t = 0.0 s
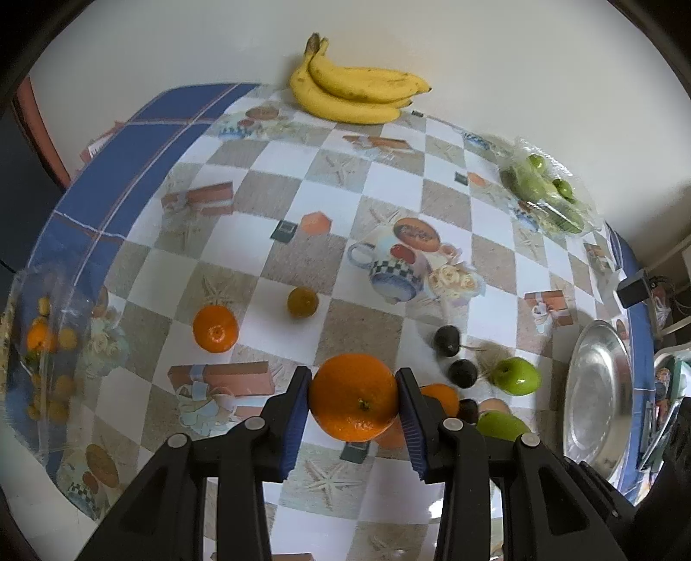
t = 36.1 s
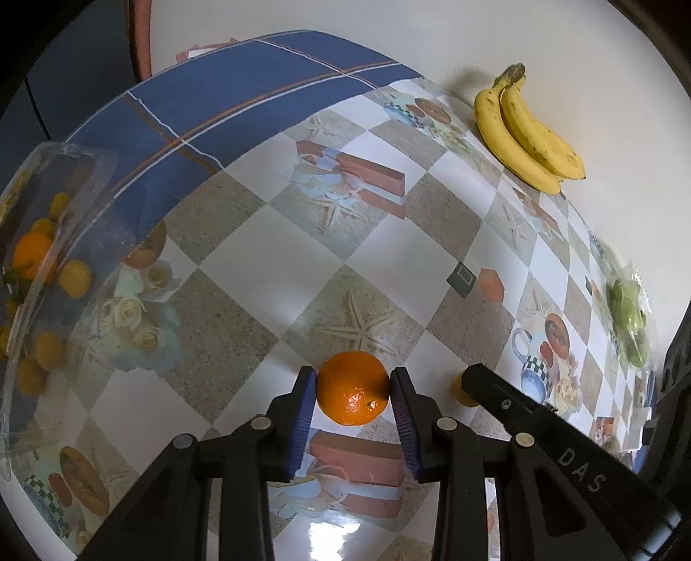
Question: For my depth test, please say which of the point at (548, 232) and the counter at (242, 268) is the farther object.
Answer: The point at (548, 232) is further.

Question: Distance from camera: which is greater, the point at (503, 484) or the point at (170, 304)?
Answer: The point at (170, 304) is further away.

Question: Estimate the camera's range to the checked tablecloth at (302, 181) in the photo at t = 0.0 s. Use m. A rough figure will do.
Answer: 0.27m or so.

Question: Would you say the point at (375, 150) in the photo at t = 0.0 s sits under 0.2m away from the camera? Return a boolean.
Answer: False

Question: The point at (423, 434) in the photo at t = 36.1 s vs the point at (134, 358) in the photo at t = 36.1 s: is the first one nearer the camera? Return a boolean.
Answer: True

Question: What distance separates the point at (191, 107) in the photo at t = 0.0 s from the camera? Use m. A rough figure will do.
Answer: I'd say 0.31m.

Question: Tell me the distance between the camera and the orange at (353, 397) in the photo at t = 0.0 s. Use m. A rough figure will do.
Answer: Its depth is about 0.09m.

